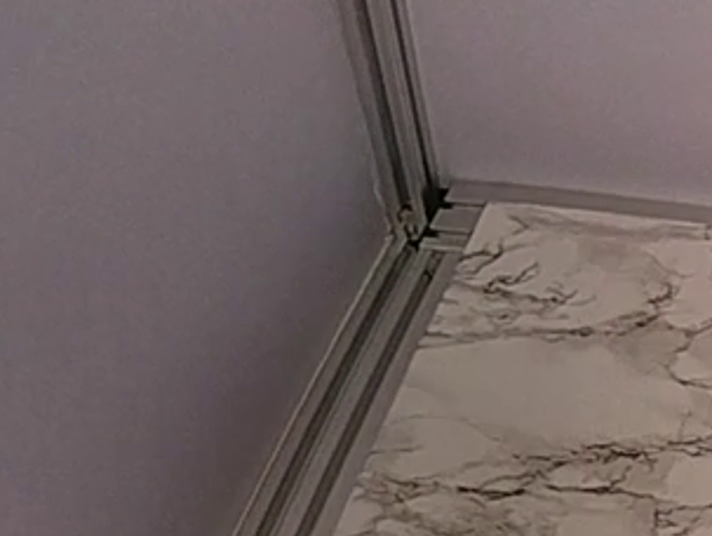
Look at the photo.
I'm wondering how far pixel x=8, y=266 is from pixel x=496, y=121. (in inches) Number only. 13.1
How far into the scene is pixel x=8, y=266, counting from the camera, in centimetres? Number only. 26.9
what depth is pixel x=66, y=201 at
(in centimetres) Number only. 29.4
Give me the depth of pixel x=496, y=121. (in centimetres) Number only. 50.6
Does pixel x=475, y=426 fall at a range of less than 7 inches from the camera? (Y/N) N
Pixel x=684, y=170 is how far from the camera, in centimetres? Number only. 46.7
